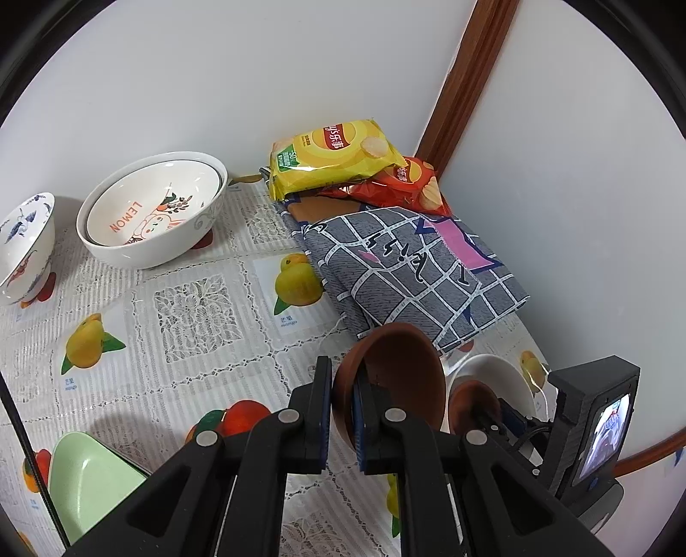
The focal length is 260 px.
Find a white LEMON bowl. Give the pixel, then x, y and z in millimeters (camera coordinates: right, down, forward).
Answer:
[154,206], at (-252, -125, 280)

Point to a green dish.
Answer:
[90,480]

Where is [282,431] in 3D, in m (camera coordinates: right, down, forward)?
(-0.017, 0.039, 0.069)

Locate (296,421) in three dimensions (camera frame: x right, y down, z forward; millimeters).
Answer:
(-13, 38, 74)

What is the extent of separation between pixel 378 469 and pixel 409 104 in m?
0.562

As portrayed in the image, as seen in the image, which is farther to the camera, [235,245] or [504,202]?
[504,202]

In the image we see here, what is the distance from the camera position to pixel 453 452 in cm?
6.3

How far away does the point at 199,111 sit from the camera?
0.848 feet

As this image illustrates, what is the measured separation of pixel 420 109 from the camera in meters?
0.421

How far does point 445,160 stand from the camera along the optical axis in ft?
1.641

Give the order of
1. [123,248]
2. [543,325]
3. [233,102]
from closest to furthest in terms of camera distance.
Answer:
[123,248], [233,102], [543,325]

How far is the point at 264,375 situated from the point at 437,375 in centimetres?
15.1

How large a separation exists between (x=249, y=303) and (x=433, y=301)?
0.635ft

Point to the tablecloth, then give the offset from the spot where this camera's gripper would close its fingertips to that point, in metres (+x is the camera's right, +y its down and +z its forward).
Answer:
[193,309], offset (-0.142, -0.023, 0.100)

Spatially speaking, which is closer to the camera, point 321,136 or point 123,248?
point 123,248

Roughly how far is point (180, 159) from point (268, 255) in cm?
20.1

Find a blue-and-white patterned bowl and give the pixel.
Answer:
(26,244)

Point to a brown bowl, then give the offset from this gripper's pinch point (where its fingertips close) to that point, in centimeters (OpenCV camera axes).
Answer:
(399, 377), offset (3.3, 0.8, 0.3)

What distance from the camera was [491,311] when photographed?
29.6 cm

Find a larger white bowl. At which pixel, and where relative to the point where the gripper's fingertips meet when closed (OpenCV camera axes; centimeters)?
[202,227], offset (-13.8, -10.5, 10.4)

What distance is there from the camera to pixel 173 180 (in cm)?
28.7

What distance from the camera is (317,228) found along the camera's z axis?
274 mm

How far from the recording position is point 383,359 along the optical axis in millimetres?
136
